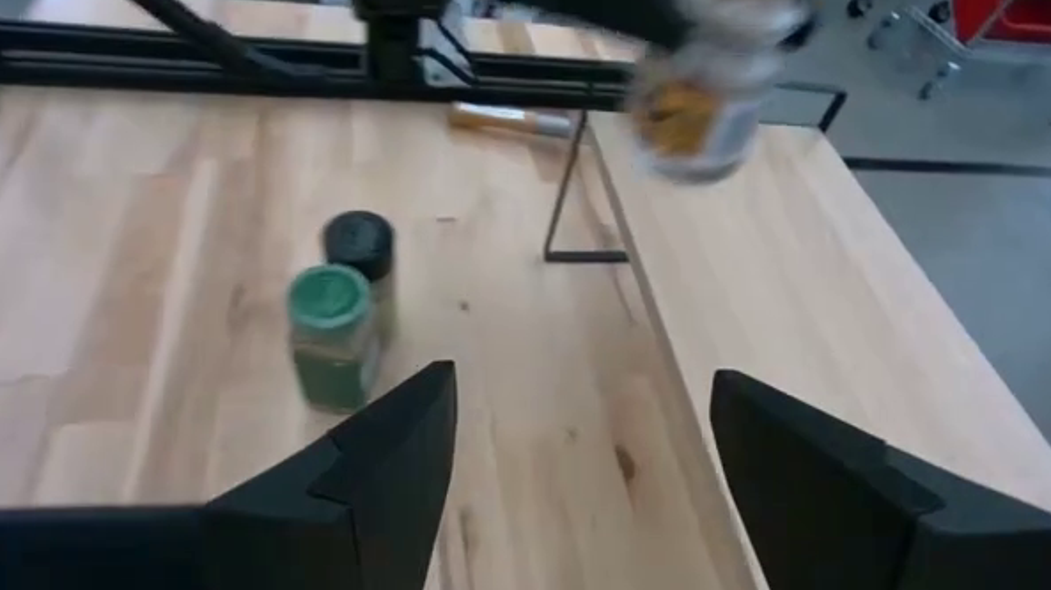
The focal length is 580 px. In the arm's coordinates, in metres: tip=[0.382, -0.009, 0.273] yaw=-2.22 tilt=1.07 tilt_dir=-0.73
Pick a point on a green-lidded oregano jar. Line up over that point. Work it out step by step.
Green-lidded oregano jar: at (337, 349)
Going straight down, the gripper lands: below the image
Offset right in the image ≈ -0.094 m
Offset up in the image ≈ 0.127 m
Image right, in the arm's axes = (cos(yaw), sin(yaw)) = (cos(-2.22), sin(-2.22)) = (-0.605, -0.797)
Image up, in the arm's axes = (-sin(yaw), cos(yaw)) = (0.797, -0.605)
Move = offset right * image right + offset up * image up = -0.094 * (-0.605, -0.797) + 0.127 * (0.797, -0.605) = (0.158, -0.002) m
Goal = tip + move = (0.382, -0.009) + (0.158, -0.002) = (0.540, -0.011) m
Length of the move = sqrt(0.158^2 + (-0.002)^2) = 0.158 m
Already lined up (within 0.02 m)? 0.158 >= 0.02, so no
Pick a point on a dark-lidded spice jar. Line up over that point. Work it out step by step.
Dark-lidded spice jar: at (360, 232)
Going straight down, the gripper lands: below the image
Offset right in the image ≈ -0.093 m
Offset up in the image ≈ 0.198 m
Image right, in the arm's axes = (cos(yaw), sin(yaw)) = (cos(-2.22), sin(-2.22)) = (-0.605, -0.797)
Image up, in the arm's axes = (-sin(yaw), cos(yaw)) = (0.797, -0.605)
Move = offset right * image right + offset up * image up = -0.093 * (-0.605, -0.797) + 0.198 * (0.797, -0.605) = (0.214, -0.046) m
Goal = tip + move = (0.382, -0.009) + (0.214, -0.046) = (0.596, -0.055) m
Length of the move = sqrt(0.214^2 + (-0.046)^2) = 0.219 m
Already lined up (within 0.02 m)? 0.219 >= 0.02, so no
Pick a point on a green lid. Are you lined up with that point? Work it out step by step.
Green lid: at (328, 291)
Going straight down, the gripper lands: below the image
Offset right in the image ≈ -0.101 m
Offset up in the image ≈ 0.152 m
Image right, in the arm's axes = (cos(yaw), sin(yaw)) = (cos(-2.22), sin(-2.22)) = (-0.605, -0.797)
Image up, in the arm's axes = (-sin(yaw), cos(yaw)) = (0.797, -0.605)
Move = offset right * image right + offset up * image up = -0.101 * (-0.605, -0.797) + 0.152 * (0.797, -0.605) = (0.182, -0.011) m
Goal = tip + move = (0.382, -0.009) + (0.182, -0.011) = (0.564, -0.020) m
Length of the move = sqrt(0.182^2 + (-0.011)^2) = 0.182 m
Lined up (within 0.02 m)? 0.182 >= 0.02, so no
